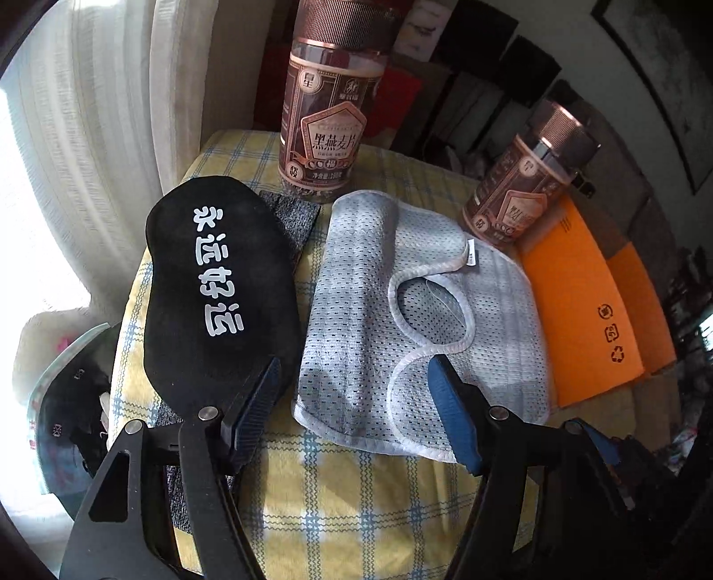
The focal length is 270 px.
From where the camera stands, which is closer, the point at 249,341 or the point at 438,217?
the point at 249,341

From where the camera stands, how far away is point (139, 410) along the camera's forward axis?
105 millimetres

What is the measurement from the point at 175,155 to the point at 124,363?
18.7 centimetres

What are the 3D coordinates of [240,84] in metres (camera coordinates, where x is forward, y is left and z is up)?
(0.264, 0.148, 0.265)

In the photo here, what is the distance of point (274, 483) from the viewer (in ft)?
0.36

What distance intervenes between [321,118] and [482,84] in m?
0.92

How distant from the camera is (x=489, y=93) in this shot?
0.70m

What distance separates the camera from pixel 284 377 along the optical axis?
5.15 inches

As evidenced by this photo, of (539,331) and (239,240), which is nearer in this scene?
(239,240)

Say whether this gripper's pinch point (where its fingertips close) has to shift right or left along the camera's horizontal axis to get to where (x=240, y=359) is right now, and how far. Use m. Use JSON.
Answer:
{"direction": "left", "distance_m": 0.055}

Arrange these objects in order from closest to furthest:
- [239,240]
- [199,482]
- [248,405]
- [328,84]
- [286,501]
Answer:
[199,482] → [248,405] → [286,501] → [328,84] → [239,240]

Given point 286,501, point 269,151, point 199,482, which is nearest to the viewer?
point 199,482

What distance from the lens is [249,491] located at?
0.10m

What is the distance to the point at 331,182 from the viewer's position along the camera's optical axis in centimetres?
19.9

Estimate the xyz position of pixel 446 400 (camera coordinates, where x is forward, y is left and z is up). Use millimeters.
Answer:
(89, -33, -41)

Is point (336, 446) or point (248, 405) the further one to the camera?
point (336, 446)

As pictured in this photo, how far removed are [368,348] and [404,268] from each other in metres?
0.07

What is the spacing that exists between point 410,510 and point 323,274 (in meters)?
0.15

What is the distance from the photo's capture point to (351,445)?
12.3 centimetres

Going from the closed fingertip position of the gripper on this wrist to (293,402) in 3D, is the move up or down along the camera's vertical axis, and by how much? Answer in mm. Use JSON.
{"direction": "down", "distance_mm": 23}

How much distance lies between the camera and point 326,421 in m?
0.12

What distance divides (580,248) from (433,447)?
0.21 metres

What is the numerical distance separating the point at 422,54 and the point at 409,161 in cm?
41.1

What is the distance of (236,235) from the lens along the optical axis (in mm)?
161

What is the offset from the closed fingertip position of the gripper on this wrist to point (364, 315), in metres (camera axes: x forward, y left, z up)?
(0.024, -0.006, 0.019)

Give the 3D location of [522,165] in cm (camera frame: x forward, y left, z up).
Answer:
(17.4, -13.5, 9.7)

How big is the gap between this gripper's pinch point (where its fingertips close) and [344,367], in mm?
11
